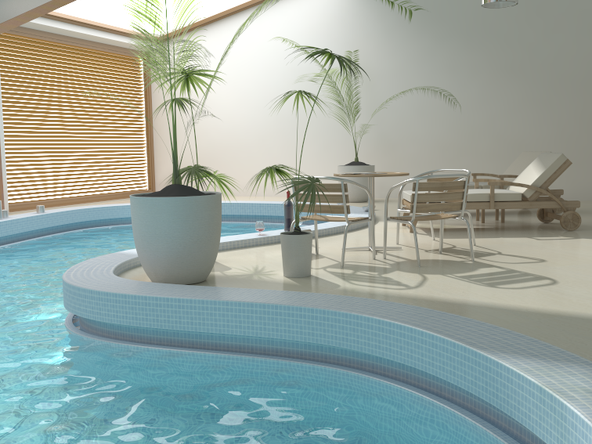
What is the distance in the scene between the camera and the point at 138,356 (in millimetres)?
4165

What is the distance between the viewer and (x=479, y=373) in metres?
2.99

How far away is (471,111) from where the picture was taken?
40.2ft

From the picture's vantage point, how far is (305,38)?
13.3 metres

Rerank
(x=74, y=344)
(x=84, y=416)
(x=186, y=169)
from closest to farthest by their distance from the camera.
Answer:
(x=84, y=416) < (x=74, y=344) < (x=186, y=169)

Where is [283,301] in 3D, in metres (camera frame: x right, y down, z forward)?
(-0.07, 0.46, 4.05)

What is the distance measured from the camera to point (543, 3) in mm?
11606

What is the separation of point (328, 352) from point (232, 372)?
1.84 ft

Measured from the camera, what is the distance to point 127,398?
347 cm

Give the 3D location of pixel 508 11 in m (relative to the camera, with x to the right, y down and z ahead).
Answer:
(3.65, -3.61, 11.84)

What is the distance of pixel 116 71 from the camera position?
14150 millimetres

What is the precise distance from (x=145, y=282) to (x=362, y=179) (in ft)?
25.2

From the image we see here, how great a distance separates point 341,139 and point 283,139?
121cm

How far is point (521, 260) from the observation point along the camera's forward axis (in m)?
5.77

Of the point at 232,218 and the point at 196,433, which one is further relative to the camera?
the point at 232,218

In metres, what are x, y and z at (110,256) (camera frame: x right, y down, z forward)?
(-1.57, 0.29, 5.90)

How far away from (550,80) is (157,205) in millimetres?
8976

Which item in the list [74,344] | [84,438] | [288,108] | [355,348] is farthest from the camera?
[288,108]

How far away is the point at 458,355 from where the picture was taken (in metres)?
3.13

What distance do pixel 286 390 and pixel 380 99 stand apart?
9992mm

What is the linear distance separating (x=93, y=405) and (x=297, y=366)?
112 centimetres

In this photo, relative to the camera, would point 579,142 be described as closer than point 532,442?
No

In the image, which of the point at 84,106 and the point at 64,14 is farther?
the point at 84,106
